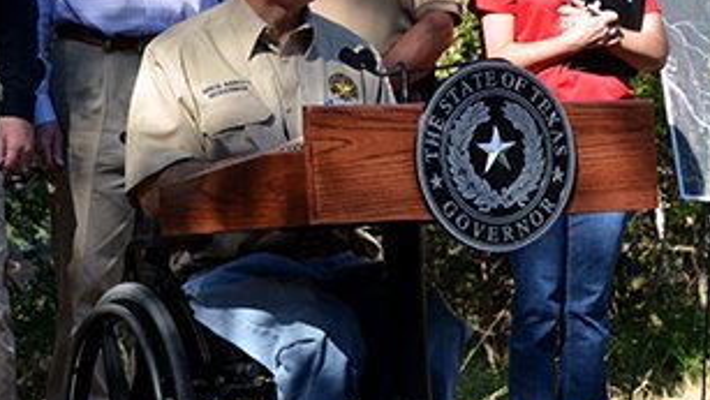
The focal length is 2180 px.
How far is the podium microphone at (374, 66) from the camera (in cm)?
447.9
